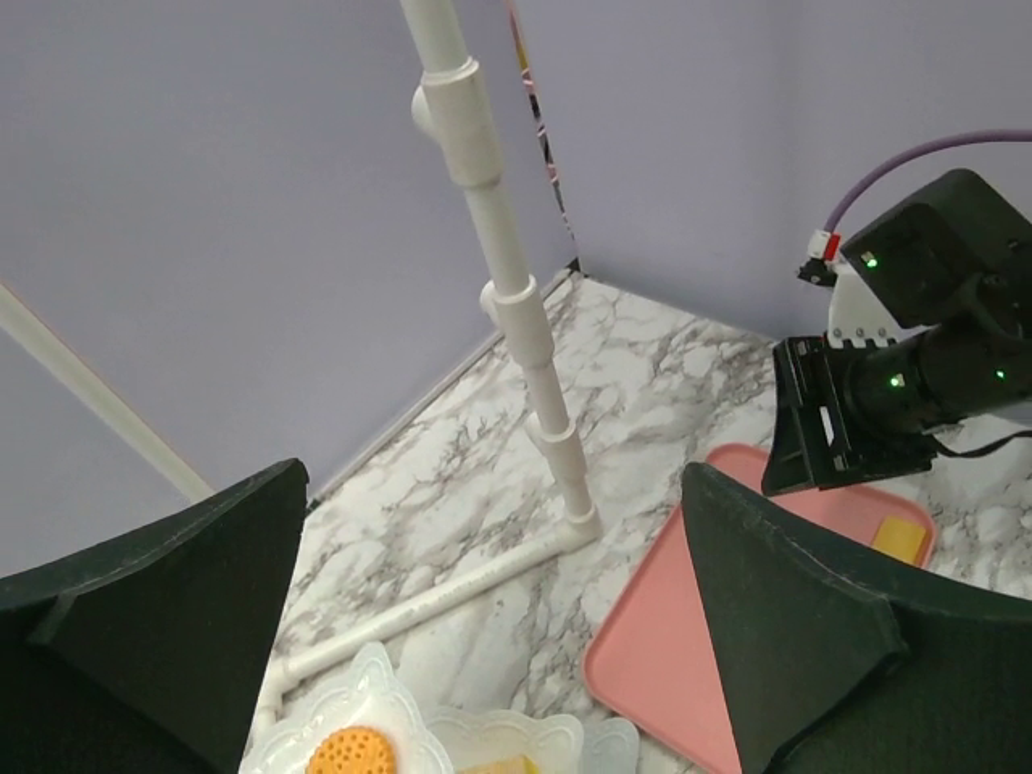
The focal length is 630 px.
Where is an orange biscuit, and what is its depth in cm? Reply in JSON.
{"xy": [352, 750], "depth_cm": 31.8}
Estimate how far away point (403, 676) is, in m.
0.617
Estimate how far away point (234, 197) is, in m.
0.622
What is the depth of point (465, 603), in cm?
65.3
